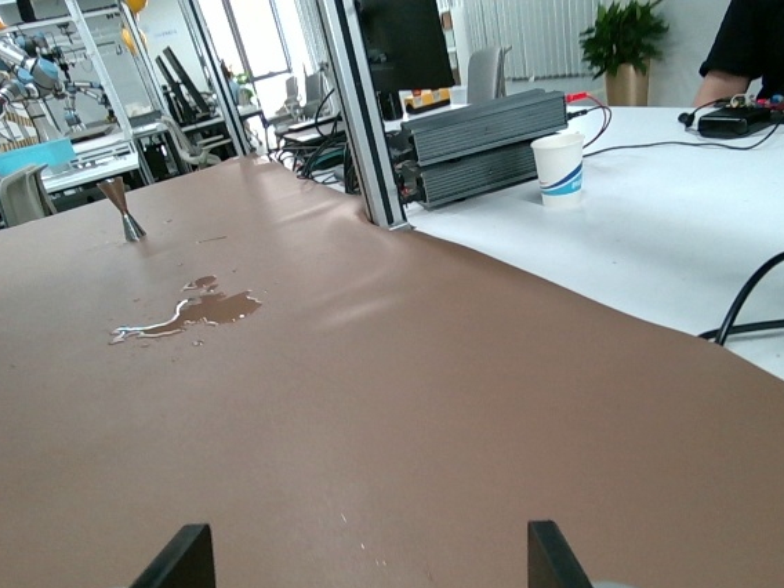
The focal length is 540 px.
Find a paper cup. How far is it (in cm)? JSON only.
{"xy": [562, 159], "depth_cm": 68.8}
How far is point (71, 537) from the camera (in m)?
0.352
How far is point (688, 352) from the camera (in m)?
0.376
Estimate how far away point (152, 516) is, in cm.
35.2
